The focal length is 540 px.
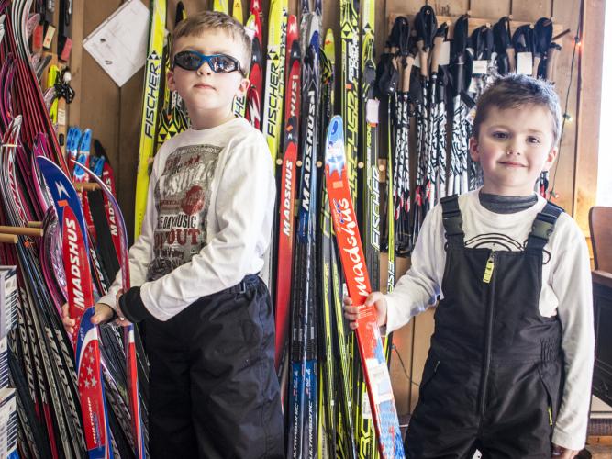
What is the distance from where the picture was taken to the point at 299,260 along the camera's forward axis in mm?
2238

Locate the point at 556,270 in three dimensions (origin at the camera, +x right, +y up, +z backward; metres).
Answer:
(0.56, -0.09, -1.18)

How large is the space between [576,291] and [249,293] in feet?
2.42

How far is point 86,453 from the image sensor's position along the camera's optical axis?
5.98 feet

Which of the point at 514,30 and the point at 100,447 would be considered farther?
the point at 514,30

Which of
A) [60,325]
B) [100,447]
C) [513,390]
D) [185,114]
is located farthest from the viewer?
[185,114]

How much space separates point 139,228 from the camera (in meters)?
2.29

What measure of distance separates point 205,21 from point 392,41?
131 cm

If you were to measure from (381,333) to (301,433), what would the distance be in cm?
104

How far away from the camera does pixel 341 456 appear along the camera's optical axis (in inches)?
85.6

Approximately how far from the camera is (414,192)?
249 cm

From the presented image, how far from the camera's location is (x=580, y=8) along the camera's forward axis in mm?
2514

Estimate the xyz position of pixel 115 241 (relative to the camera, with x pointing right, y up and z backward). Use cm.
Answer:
(-78, -5, -221)

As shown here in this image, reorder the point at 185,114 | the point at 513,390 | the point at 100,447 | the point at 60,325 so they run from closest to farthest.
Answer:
the point at 513,390
the point at 100,447
the point at 60,325
the point at 185,114

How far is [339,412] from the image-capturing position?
7.22 ft

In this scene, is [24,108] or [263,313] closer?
[263,313]

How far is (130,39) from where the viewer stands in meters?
2.39

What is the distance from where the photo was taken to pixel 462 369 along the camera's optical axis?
3.85ft

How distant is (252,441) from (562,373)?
2.37 ft

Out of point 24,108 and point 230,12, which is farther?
point 230,12

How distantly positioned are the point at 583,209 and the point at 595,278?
61 centimetres

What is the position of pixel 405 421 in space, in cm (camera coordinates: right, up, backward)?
(46, -89, -248)

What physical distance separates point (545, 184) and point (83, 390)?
2053 mm
